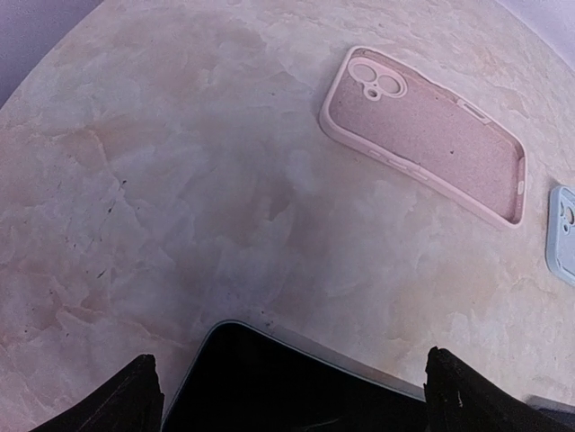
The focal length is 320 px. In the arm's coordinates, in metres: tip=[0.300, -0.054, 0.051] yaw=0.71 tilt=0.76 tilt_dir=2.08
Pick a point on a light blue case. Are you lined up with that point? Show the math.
Light blue case: pixel (560, 254)
Spot straight below the gripper: (276, 357)
Offset right in the picture ≈ 0.220 m
Offset up in the picture ≈ 0.041 m
Picture right, in the arm's axes = (cos(yaw), sin(yaw)) = (cos(0.71), sin(0.71)) = (0.758, 0.652)
Picture up, in the arm's axes = (-sin(yaw), cos(yaw)) = (-0.652, 0.758)
Move = offset right · picture right + offset up · picture up = 0.220 · (0.758, 0.652) + 0.041 · (-0.652, 0.758) = (0.140, 0.175) m
New position = tip + move = (0.300, -0.054) + (0.140, 0.175) = (0.440, 0.121) m
Length of the move = √(0.140² + 0.175²) = 0.224 m
Lined up (within 0.02 m)? 0.224 ≥ 0.02, so no
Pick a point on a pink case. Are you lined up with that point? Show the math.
Pink case: pixel (384, 110)
Spot straight below the gripper: (276, 357)
Offset right in the picture ≈ 0.067 m
Offset up in the picture ≈ 0.133 m
Picture right, in the arm's axes = (cos(yaw), sin(yaw)) = (cos(0.71), sin(0.71)) = (0.758, 0.652)
Picture up, in the arm's axes = (-sin(yaw), cos(yaw)) = (-0.652, 0.758)
Move = offset right · picture right + offset up · picture up = 0.067 · (0.758, 0.652) + 0.133 · (-0.652, 0.758) = (-0.036, 0.144) m
New position = tip + move = (0.300, -0.054) + (-0.036, 0.144) = (0.264, 0.090) m
Length of the move = √((-0.036)² + 0.144²) = 0.148 m
Lined up (within 0.02 m)? 0.148 ≥ 0.02, so no
